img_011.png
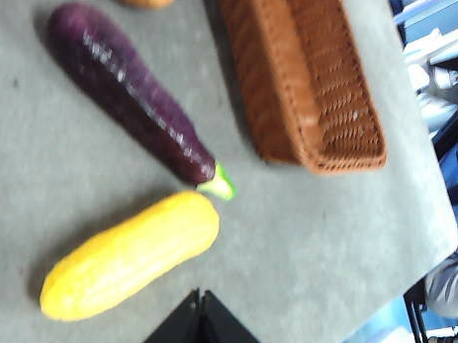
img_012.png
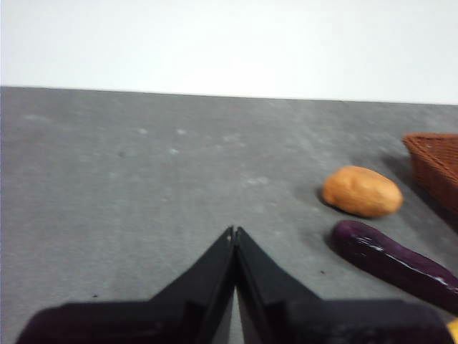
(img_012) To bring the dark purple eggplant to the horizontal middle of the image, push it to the left.
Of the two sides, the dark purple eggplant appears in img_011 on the left.
